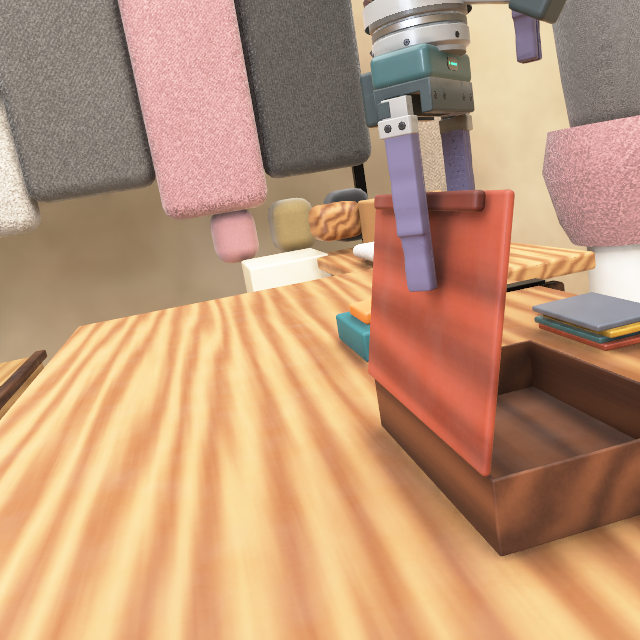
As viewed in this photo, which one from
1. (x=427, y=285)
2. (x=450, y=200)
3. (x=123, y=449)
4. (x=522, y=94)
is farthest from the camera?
(x=522, y=94)

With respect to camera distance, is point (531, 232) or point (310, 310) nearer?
point (310, 310)

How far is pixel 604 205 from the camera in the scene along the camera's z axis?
207.4cm

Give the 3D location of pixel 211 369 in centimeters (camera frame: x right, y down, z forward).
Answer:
(-15.2, 6.9, 84.5)

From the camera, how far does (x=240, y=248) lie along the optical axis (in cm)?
243.7

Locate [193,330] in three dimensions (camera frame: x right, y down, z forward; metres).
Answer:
(-0.236, 0.020, 1.123)

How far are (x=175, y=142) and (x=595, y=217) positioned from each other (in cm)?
155.2

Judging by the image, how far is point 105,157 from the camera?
7.427 ft

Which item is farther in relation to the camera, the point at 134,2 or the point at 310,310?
the point at 134,2

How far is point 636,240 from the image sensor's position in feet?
6.903

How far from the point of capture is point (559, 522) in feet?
1.173

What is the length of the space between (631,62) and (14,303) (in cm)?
295.8

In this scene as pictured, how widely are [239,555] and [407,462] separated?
0.515 feet

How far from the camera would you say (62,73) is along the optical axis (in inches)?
85.86

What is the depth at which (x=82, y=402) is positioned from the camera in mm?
791

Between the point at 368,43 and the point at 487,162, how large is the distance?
3.182ft

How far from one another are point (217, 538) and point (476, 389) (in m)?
0.212

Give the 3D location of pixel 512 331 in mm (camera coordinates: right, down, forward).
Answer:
(252, 15, 788)

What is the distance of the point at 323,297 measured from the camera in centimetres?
123.2

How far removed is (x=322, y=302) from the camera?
118.3 centimetres

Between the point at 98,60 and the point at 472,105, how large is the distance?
215.0 cm

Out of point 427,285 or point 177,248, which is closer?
point 427,285

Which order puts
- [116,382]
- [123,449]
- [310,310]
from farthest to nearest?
1. [310,310]
2. [116,382]
3. [123,449]
